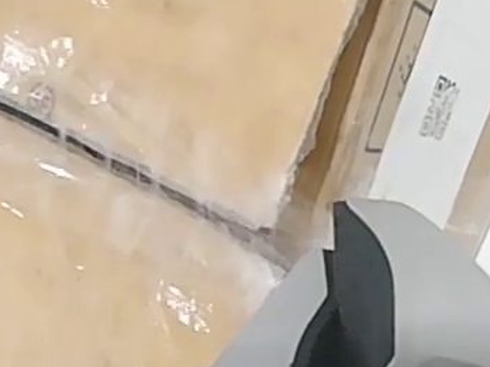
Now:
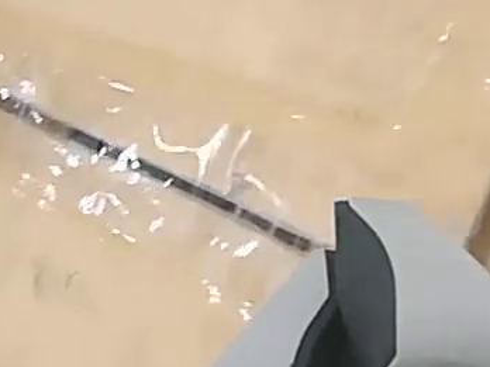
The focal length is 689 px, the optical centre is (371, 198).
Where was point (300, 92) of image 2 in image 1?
out of view
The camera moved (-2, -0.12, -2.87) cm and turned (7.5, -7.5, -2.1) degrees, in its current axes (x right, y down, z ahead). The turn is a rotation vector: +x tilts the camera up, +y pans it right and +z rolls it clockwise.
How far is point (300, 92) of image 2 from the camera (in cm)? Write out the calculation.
Same point in image 1: out of view, so can't triangulate
Depth ≈ 20.0 cm
